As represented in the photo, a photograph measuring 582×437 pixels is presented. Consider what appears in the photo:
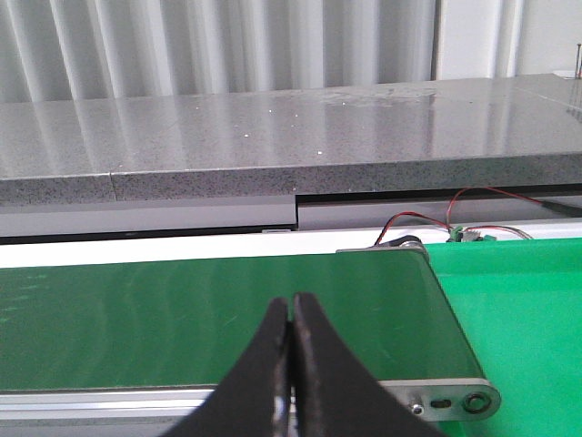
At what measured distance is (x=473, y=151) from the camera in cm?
55.2

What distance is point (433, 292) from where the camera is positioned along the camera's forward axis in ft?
1.091

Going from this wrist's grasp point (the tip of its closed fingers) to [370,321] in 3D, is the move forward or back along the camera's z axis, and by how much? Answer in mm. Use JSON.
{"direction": "forward", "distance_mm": 190}

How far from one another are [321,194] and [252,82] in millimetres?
527

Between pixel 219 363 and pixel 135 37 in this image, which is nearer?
pixel 219 363

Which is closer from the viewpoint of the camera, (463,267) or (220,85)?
(463,267)

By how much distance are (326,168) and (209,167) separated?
145 millimetres

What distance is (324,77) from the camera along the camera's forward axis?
3.249ft

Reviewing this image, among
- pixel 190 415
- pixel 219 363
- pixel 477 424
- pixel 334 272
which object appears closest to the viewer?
pixel 190 415

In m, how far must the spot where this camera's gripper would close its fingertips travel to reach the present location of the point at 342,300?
0.220

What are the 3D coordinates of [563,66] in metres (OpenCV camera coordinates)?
(0.627, -0.323, 1.029)

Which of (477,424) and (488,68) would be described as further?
(488,68)

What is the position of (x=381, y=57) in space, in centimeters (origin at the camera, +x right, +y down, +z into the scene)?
(20.7, -33.3, 99.9)

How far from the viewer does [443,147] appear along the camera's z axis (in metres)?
0.574

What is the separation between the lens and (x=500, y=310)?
411 mm

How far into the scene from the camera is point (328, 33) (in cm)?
96.1

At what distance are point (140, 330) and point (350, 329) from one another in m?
0.146

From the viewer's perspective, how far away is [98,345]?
302 millimetres

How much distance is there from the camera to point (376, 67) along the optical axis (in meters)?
1.010

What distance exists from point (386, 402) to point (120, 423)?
10.01 inches

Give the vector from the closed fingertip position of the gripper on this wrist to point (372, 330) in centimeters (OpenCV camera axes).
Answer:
(5.3, 5.0, 18.2)

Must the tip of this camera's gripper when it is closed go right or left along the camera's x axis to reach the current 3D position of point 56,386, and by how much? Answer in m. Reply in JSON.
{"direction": "left", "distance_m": 0.142}

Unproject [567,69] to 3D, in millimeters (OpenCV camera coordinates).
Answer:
(638, -315, 1029)

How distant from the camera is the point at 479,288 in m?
0.445

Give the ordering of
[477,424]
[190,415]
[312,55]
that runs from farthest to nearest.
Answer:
[312,55], [477,424], [190,415]

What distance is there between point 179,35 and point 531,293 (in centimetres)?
84.6

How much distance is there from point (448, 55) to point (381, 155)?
22.52 inches
